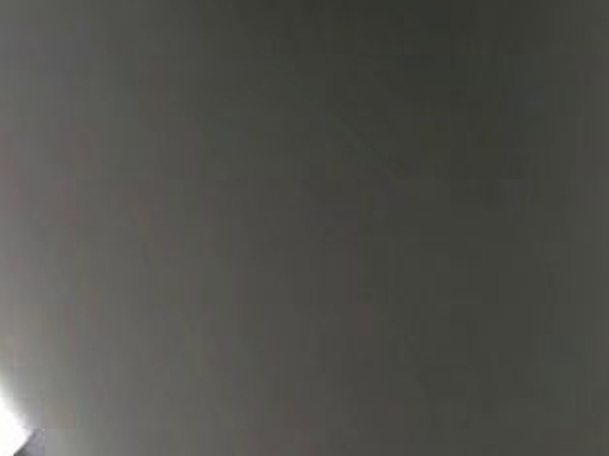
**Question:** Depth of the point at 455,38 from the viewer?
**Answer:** 4.6 cm.

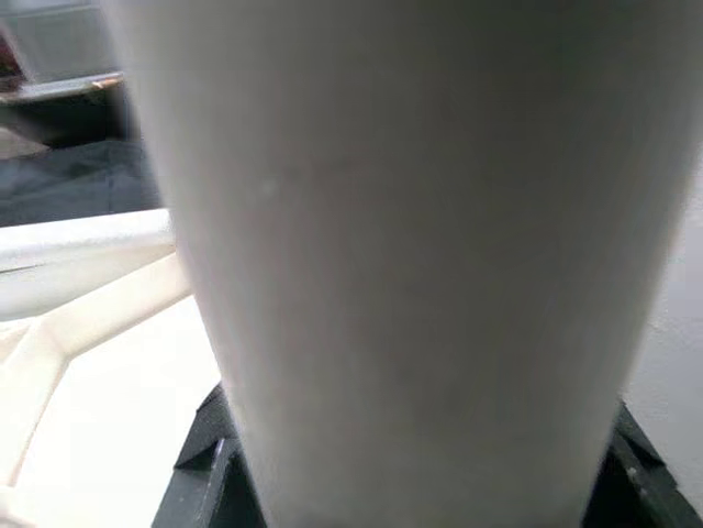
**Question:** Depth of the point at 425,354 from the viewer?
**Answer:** 4.8 cm.

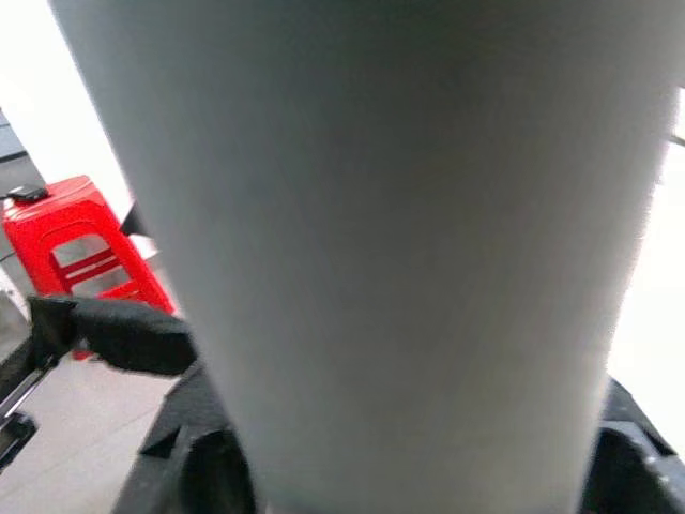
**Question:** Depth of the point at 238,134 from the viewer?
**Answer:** 3.9 cm.

